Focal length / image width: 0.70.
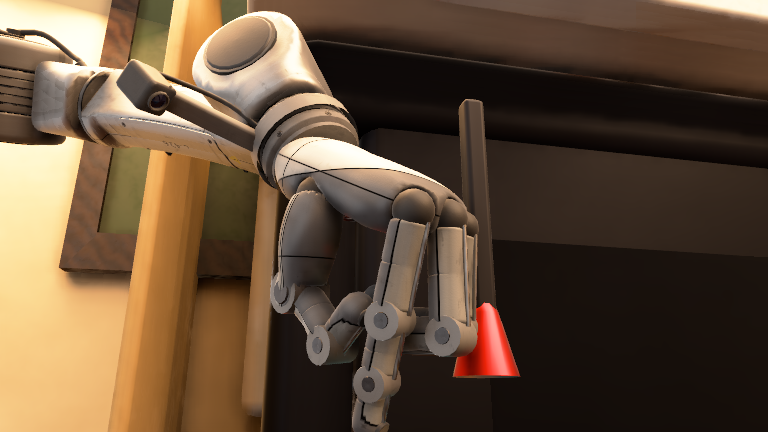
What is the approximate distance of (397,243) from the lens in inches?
9.04

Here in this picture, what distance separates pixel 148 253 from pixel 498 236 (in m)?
0.529

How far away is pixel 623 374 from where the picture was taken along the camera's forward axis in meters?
0.863

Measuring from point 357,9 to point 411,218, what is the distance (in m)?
0.736

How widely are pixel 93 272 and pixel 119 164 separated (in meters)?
0.248

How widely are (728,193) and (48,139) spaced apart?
1.095 metres

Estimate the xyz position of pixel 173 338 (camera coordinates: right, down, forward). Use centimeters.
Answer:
(-36.4, 21.2, 94.0)

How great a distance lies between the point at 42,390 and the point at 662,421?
1141 millimetres

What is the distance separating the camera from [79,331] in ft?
3.709

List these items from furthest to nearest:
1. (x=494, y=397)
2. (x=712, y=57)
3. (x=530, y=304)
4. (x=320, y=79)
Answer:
(x=712, y=57), (x=530, y=304), (x=494, y=397), (x=320, y=79)

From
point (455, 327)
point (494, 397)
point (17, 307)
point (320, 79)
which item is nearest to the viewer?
point (455, 327)

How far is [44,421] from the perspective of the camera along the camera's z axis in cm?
106.7

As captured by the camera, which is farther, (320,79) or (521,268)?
(521,268)

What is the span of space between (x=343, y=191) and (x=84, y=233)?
1.097m

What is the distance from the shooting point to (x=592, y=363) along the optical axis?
33.75 inches

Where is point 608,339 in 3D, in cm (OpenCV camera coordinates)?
(36.2, 19.9, 87.6)

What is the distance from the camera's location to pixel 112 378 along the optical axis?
1.116 m

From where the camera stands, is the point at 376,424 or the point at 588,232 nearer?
the point at 376,424

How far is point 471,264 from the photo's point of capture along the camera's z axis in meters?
0.263

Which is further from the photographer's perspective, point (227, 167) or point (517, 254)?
point (227, 167)

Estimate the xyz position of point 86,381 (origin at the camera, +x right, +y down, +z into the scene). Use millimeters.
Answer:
(-604, 336, 1105)

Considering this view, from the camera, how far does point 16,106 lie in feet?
1.646

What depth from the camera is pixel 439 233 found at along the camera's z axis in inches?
9.55
